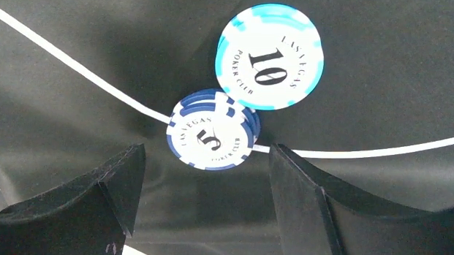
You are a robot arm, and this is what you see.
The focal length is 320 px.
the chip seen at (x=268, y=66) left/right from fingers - Right by 2.4 cm
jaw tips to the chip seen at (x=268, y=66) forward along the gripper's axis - 0.6 cm
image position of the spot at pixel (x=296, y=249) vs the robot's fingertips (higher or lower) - Lower
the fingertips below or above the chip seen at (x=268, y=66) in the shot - Below
